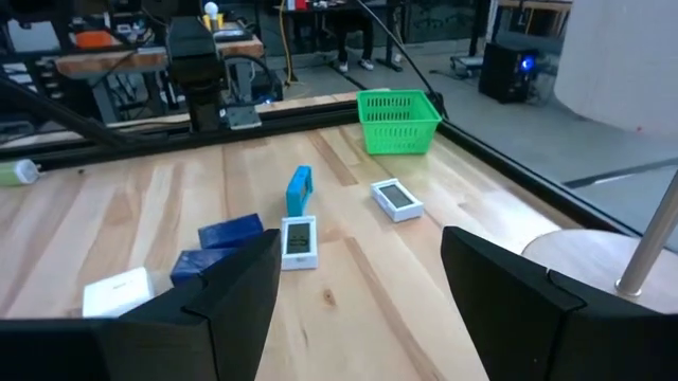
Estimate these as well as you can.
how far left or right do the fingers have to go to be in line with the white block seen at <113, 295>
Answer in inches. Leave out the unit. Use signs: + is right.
-7.2
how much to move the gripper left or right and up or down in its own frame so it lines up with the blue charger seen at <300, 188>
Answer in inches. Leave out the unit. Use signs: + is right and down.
(-2.0, 3.0)
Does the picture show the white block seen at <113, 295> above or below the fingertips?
below
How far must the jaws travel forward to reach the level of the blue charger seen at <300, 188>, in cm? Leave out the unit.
25.8
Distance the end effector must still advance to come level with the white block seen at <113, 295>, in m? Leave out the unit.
0.121
